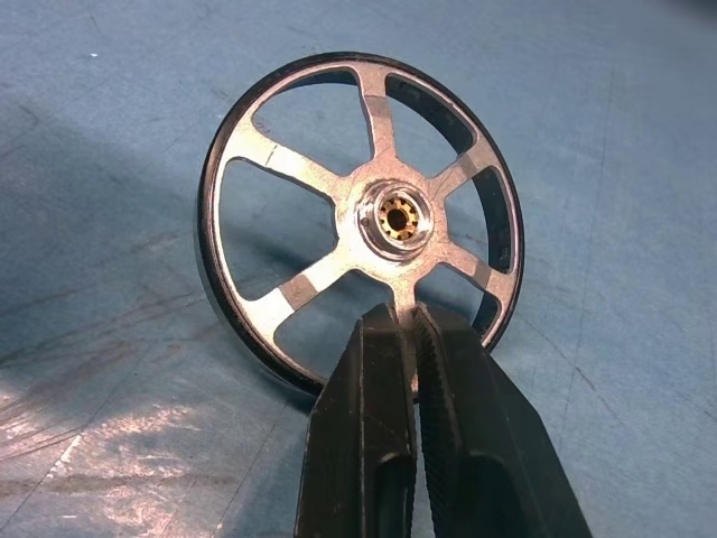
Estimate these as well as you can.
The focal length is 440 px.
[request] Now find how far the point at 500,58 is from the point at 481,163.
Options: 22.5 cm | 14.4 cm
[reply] 14.4 cm
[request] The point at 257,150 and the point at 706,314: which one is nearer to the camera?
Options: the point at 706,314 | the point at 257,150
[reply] the point at 257,150
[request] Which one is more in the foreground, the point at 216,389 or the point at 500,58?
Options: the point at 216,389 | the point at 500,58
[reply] the point at 216,389
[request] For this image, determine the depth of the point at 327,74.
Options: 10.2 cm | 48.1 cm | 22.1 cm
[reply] 10.2 cm
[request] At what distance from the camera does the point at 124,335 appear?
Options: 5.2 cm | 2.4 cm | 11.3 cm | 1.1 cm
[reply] 11.3 cm
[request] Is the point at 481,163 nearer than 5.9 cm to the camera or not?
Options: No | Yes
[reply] No
